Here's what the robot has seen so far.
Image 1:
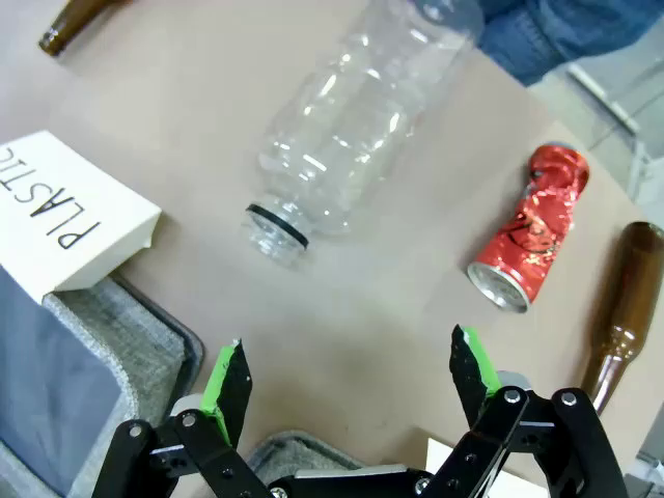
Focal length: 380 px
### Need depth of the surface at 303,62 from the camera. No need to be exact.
0.27 meters.

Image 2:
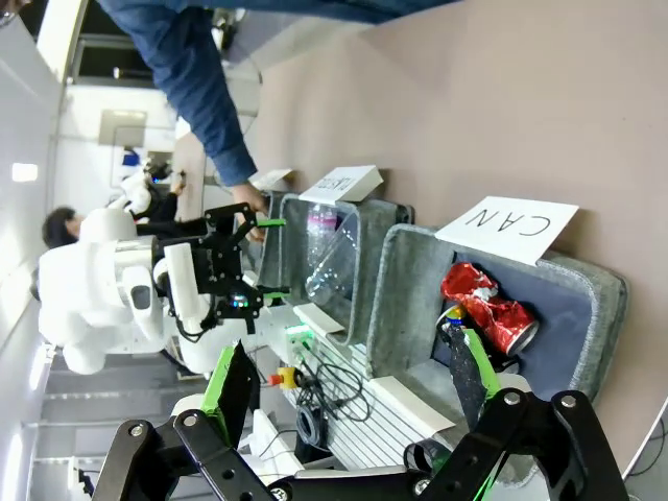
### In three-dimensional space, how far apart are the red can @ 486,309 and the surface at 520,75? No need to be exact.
Estimated: 0.28 meters.

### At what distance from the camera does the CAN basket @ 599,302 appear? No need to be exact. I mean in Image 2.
The camera is 0.24 meters from the CAN basket @ 599,302.

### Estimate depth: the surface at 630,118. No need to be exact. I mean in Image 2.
About 0.26 meters from the camera.

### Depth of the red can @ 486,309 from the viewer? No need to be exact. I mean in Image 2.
Roughly 0.38 meters from the viewpoint.

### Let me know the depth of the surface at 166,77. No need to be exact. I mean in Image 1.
0.27 meters or so.

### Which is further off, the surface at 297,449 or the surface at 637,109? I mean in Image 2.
The surface at 297,449, I'd say.

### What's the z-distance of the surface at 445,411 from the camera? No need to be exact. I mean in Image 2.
I'd estimate 0.42 meters.

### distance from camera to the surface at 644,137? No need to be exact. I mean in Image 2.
The camera is 0.25 meters from the surface at 644,137.

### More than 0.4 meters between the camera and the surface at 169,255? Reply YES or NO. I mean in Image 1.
NO

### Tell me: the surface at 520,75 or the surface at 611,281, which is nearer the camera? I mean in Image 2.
The surface at 611,281 is nearer.

